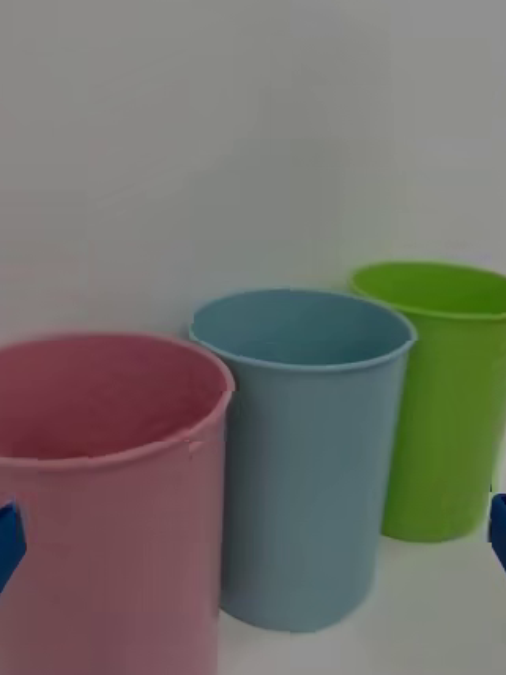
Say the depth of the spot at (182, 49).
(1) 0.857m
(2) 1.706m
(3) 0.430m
3
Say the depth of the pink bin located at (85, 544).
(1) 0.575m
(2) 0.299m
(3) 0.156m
2
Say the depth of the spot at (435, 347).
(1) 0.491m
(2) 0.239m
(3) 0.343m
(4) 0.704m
1
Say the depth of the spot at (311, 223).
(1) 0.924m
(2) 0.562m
2
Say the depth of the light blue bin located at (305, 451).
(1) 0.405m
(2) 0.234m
1
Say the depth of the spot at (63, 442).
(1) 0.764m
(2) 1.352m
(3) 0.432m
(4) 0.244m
3
